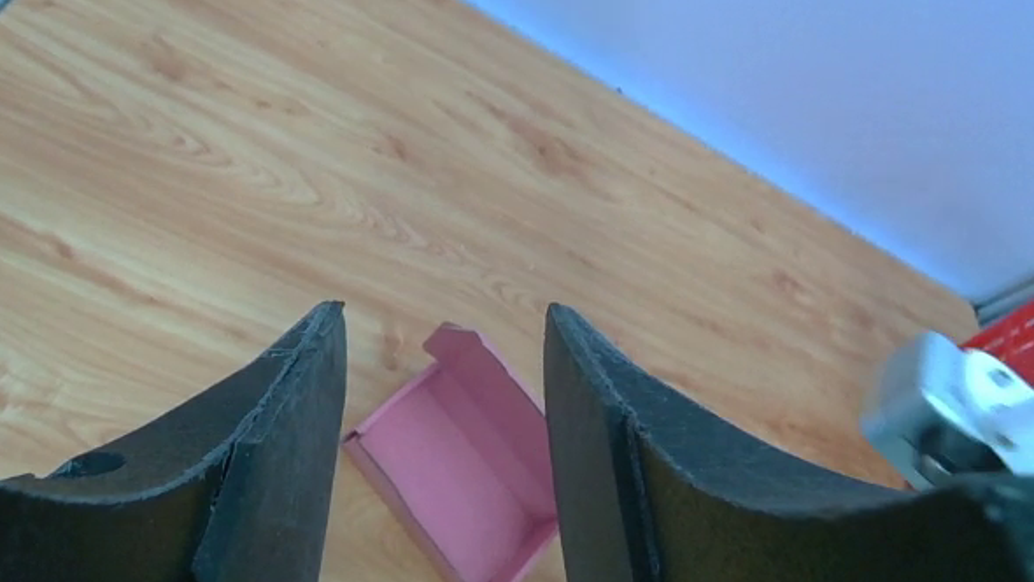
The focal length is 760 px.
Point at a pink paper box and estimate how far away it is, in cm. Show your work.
Location: (451, 456)
Endpoints: (408, 385), (541, 555)
Size in the image = √((541 - 408)² + (555 - 385)²) = 216 px
Real size ≈ 13.5 cm
Distance from the camera = focal length × real size / size in the image = 760 × 13.5 / 216 = 47.5 cm
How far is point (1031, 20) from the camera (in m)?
0.732
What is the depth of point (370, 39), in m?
0.676
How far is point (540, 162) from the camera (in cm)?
70.2
